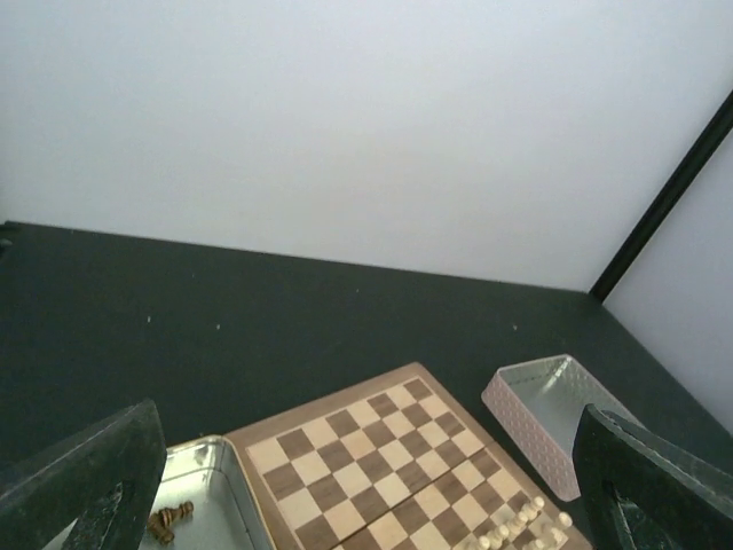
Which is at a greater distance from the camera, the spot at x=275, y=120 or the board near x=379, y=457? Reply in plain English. Between the spot at x=275, y=120 and the board near x=379, y=457, the one lying at greater depth is the spot at x=275, y=120.
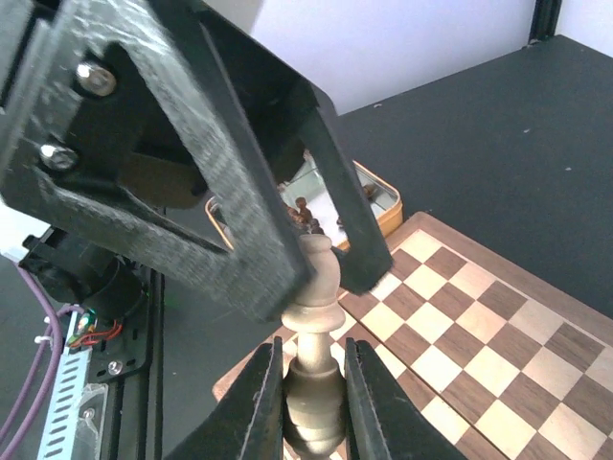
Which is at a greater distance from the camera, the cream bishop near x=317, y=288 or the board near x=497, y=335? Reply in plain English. Between the cream bishop near x=317, y=288 and the board near x=497, y=335, the one lying at greater depth is the board.
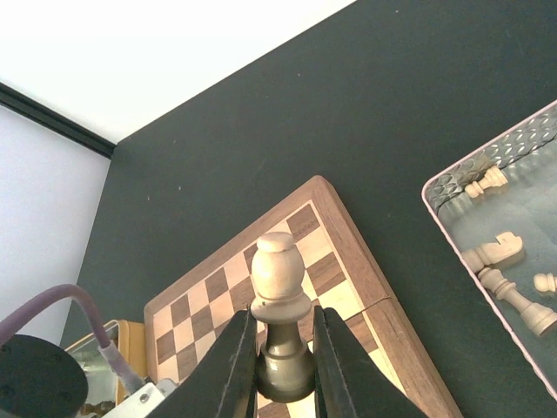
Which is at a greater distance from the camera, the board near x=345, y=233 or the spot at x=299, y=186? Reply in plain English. Between the board near x=345, y=233 and the spot at x=299, y=186, the one lying at greater depth is the spot at x=299, y=186.
